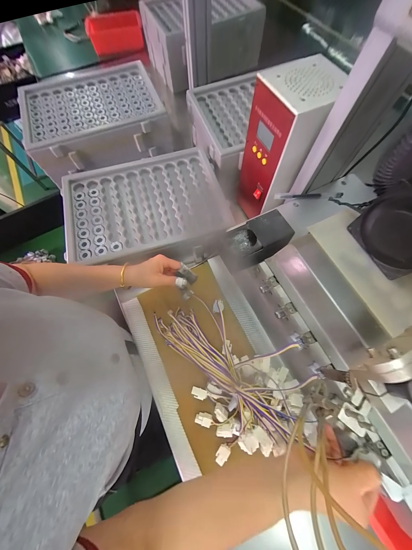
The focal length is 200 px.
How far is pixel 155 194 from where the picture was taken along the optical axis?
535 millimetres

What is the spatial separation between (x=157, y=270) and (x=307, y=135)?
35.5cm

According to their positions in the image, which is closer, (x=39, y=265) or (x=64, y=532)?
(x=64, y=532)

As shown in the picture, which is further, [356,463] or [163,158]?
[163,158]

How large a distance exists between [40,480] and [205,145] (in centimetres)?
73.0

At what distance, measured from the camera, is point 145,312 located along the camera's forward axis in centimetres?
45.8

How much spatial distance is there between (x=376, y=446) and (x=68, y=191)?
763 millimetres

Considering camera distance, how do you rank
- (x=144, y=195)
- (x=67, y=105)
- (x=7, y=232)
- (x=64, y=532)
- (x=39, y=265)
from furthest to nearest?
(x=7, y=232) > (x=67, y=105) > (x=144, y=195) > (x=39, y=265) > (x=64, y=532)

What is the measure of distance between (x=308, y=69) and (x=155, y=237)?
418 mm

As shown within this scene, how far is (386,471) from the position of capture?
0.228m

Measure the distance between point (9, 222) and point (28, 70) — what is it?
1187 mm

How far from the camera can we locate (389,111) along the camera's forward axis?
1.042 ft

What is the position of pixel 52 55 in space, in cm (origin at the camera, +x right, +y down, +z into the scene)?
(-91.8, -131.0, 117.5)

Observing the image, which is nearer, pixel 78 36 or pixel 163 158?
pixel 163 158

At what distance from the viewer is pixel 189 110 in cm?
66.3

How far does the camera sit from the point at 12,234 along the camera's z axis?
0.849m

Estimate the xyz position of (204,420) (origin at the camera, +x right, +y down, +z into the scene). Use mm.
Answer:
(-2, 273, 370)

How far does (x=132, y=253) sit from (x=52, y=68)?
1541 mm

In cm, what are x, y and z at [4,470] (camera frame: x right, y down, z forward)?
(-14.8, 14.3, 14.4)

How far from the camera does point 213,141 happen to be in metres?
0.536

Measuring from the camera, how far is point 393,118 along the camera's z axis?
0.334 m

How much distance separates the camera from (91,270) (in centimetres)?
38.0

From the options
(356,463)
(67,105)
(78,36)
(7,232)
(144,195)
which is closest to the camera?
(356,463)
